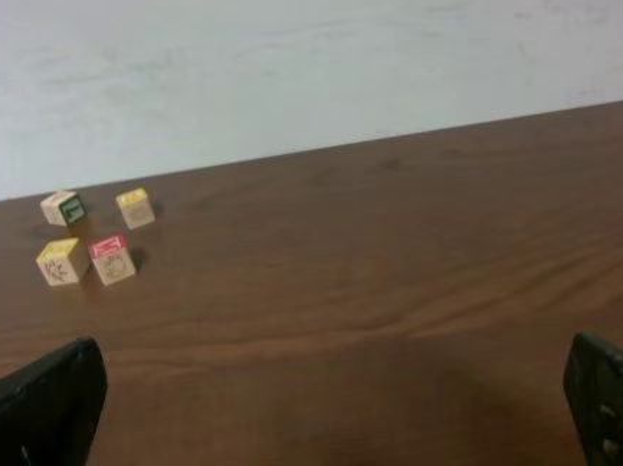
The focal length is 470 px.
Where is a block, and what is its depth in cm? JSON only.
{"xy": [110, 255], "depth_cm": 41.1}
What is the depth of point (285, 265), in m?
0.404
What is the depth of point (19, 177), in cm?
61.7
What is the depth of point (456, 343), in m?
0.307
